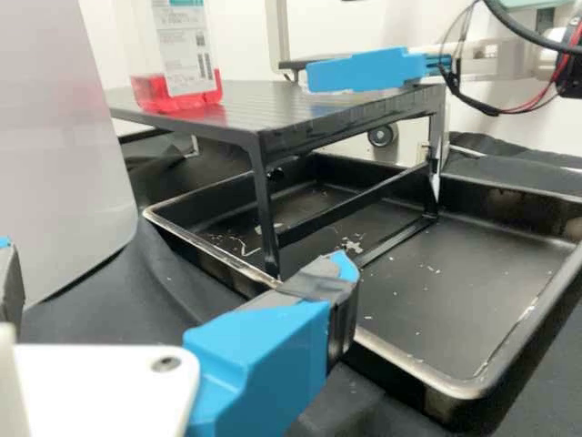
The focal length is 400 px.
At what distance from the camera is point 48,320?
357 mm

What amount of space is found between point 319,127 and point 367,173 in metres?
0.25

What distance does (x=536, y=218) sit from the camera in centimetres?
39.5

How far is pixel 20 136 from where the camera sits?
1.125 ft

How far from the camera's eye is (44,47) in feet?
1.15

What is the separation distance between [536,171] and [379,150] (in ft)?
0.67

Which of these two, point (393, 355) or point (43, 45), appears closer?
point (393, 355)

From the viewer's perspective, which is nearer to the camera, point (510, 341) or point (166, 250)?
point (510, 341)

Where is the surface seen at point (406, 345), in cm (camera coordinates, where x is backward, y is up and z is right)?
(-28.8, -8.8, 8.2)

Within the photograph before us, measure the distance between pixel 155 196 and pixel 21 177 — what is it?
0.25m

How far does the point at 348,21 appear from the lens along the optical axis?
78.9cm

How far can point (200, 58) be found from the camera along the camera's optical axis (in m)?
0.39

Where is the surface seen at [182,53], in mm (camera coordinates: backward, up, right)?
(-377, 153, -98)

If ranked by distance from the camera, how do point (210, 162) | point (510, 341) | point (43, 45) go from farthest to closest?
point (210, 162) > point (43, 45) > point (510, 341)

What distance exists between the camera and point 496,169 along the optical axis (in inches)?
22.26

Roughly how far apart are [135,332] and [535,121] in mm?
642

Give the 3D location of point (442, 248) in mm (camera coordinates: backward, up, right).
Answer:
(-399, -27, 150)

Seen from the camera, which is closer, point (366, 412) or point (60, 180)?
point (366, 412)

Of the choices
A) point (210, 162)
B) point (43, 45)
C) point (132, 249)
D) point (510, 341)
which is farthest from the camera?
point (210, 162)

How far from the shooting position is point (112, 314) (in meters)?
0.35

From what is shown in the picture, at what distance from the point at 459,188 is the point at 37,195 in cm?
41.2

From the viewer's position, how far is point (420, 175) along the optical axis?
1.385ft

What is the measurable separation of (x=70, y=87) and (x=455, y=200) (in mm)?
400
